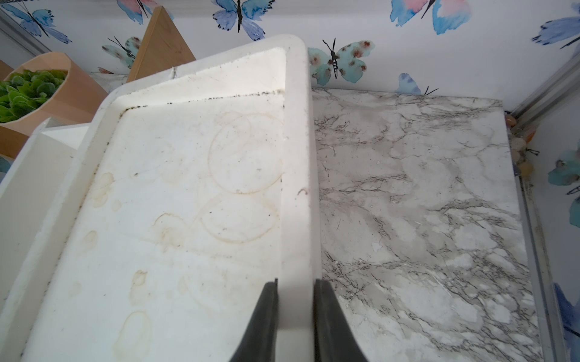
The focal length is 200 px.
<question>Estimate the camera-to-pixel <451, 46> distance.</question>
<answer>34.2 centimetres</answer>
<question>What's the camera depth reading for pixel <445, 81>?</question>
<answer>39.3 centimetres</answer>
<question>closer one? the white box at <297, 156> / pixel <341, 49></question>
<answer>the white box at <297, 156></answer>
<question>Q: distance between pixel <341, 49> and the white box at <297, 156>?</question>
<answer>38.6 centimetres</answer>
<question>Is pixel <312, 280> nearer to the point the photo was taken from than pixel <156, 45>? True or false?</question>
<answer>true</answer>
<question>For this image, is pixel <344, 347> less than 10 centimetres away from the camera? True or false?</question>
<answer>true</answer>
